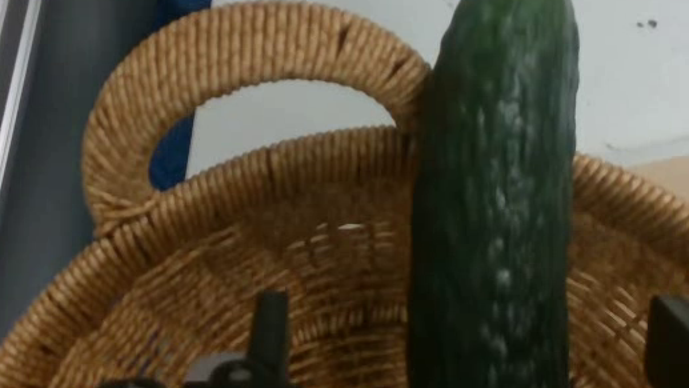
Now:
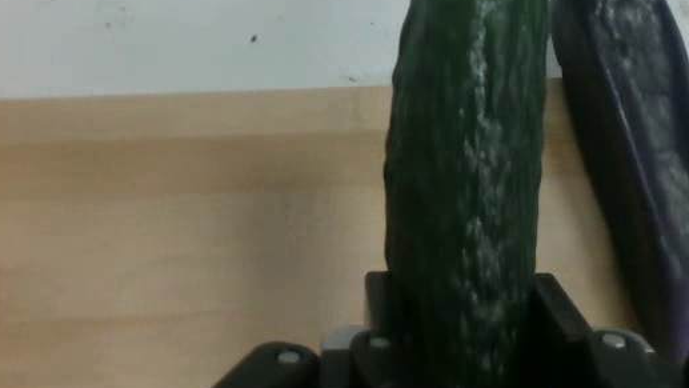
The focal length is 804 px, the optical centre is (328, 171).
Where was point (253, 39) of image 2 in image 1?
out of view
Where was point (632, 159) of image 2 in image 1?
out of view
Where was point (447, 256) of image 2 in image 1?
moved
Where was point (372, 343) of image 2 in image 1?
on the gripper
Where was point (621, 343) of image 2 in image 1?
on the gripper
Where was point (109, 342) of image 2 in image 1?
out of view
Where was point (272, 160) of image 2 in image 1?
out of view
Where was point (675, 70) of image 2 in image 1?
out of view
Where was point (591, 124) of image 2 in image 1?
out of view
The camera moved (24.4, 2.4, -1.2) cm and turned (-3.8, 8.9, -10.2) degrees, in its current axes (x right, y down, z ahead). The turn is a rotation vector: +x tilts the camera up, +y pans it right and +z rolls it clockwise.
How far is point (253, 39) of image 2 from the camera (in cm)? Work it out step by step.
Same point in image 1: out of view, so can't triangulate
Estimated depth ≈ 36.0 cm
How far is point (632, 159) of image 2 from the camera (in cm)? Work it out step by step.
Same point in image 1: out of view, so can't triangulate
Estimated depth ≈ 31.1 cm
